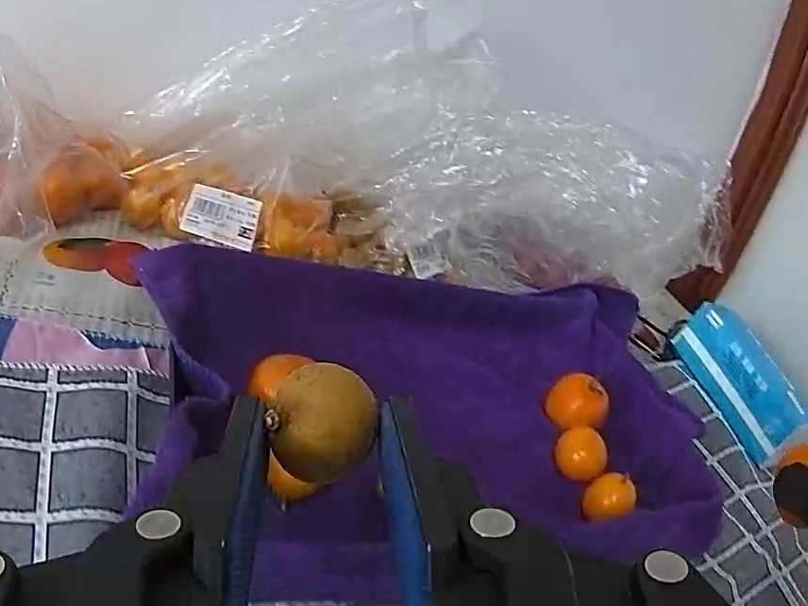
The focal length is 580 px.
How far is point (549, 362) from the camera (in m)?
0.411
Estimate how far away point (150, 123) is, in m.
0.409
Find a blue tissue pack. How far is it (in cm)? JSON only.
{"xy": [764, 409], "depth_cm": 37.0}
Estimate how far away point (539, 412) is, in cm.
35.5
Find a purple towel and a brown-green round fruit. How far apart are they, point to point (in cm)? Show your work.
Purple towel: at (475, 358), depth ~ 39.1 cm
Brown-green round fruit: at (323, 426), depth ~ 11.1 cm
Gap across the image ~ 11.1 cm
Depth gap = 39.1 - 11.1 = 28.0 cm
Total distance = sqrt(gap across the image**2 + depth gap**2) = sqrt(11.1**2 + 28.0**2) = 30.1 cm
